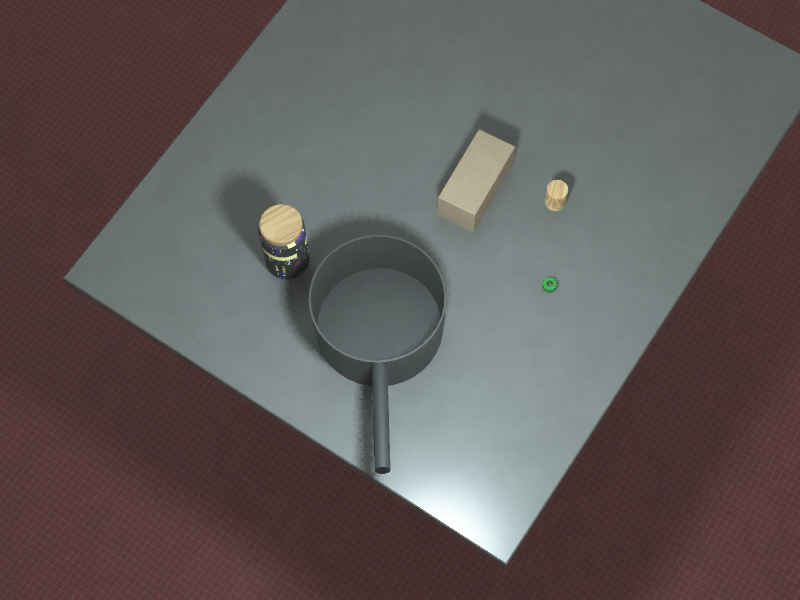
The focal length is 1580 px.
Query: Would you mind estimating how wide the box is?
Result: approximately 7 cm
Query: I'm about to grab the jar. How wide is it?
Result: approximately 6 cm
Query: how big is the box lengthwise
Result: approximately 15 cm
